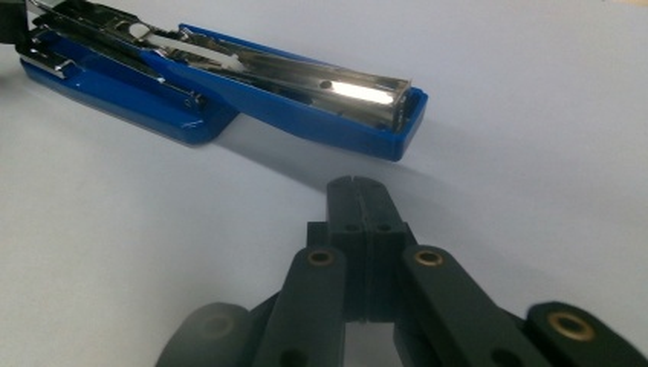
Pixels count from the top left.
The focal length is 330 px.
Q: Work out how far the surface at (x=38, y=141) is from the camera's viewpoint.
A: roughly 0.15m
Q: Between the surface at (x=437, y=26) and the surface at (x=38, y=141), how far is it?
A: roughly 0.21m
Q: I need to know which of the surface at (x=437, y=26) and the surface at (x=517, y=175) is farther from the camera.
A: the surface at (x=437, y=26)
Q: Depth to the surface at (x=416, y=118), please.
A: roughly 0.10m
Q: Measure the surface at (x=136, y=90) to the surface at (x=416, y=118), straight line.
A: roughly 0.13m
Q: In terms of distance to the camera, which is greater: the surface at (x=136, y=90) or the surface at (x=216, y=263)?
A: the surface at (x=136, y=90)
